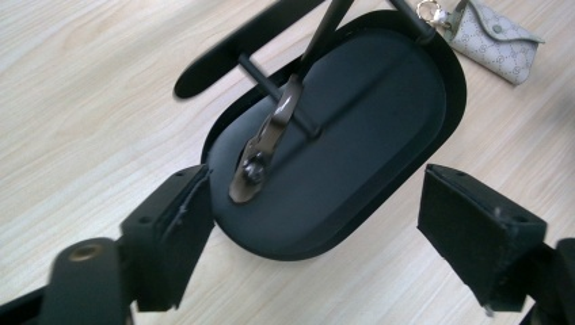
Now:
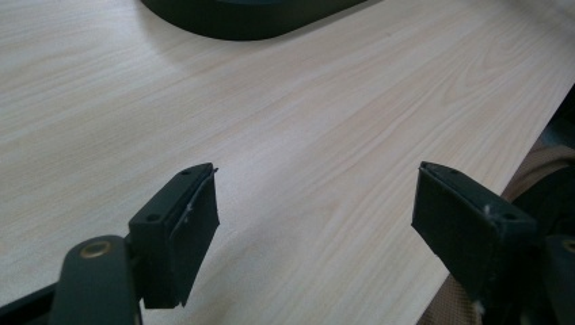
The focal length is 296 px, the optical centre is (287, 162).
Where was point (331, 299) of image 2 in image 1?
out of view
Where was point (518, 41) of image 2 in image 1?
[550, 181]
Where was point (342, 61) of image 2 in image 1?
[380, 255]
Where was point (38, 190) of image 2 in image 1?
out of view
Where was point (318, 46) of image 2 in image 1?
[361, 242]
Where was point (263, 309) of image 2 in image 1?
out of view
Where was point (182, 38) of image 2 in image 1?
[256, 261]
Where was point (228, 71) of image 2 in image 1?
[292, 289]
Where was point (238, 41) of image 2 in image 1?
[298, 254]
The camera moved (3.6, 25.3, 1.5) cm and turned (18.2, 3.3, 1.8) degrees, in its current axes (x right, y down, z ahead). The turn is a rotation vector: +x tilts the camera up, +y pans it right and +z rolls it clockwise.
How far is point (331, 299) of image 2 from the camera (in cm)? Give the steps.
Match in image 1: out of view, so can't triangulate
Estimated depth ~ 14.3 cm
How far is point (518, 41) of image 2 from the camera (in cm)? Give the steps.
Match in image 1: (550, 181)
Lens distortion: small
Without the rotation = (550, 181) rotated by (-18.2, -3.3, -1.8) degrees = (539, 269)
Shift in y = 269 - 41 = 228 px
Pixels from centre = 269 - 162 = 107 px
Depth = (focal length * move down - pixels from centre * move ahead) / shift = (296 * 25.3 - 107 * 1.5) / 228 = (7488.8 - 160.5) / 228 = 7328.3 / 228 = 32.1 cm
